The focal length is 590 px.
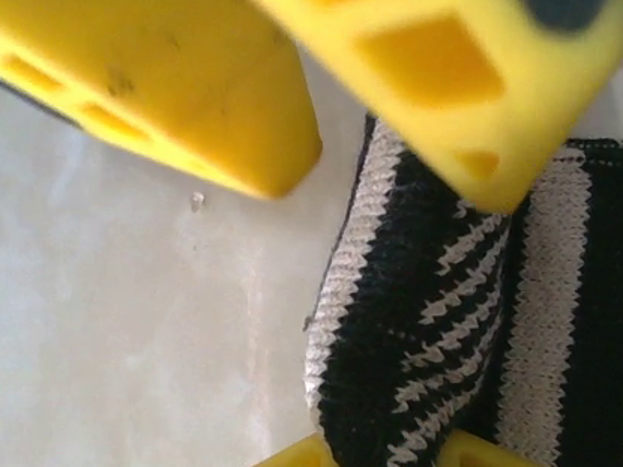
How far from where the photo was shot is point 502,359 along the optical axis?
9.9 centimetres

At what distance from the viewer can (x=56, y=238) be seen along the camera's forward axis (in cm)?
14.0

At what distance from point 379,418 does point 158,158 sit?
0.054 meters

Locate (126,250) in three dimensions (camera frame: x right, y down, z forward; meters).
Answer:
(-0.040, 0.004, 0.133)

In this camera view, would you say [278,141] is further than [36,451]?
No

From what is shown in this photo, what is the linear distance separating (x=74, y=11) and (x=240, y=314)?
0.208 ft

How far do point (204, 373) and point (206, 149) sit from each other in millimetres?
50

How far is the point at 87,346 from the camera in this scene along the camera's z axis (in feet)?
0.426

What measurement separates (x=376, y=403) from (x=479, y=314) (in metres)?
0.021

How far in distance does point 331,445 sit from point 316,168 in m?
0.063

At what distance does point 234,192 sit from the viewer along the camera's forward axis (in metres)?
0.128

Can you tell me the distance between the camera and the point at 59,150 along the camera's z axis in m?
0.146

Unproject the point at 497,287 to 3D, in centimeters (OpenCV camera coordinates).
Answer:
(2.9, 0.8, 8.9)

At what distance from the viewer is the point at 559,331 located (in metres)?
0.098

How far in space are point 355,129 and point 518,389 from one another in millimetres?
60

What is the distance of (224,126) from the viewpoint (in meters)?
0.093

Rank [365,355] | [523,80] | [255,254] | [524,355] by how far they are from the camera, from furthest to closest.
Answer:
[255,254] > [524,355] > [365,355] > [523,80]

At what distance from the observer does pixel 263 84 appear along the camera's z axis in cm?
9.7

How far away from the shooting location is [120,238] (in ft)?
0.441

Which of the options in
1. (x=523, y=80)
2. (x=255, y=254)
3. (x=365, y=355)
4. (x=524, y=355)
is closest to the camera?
(x=523, y=80)

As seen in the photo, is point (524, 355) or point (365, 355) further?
point (524, 355)

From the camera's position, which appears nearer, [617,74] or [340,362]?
[340,362]

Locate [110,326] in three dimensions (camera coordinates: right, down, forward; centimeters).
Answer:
(-4.2, 2.0, 12.9)
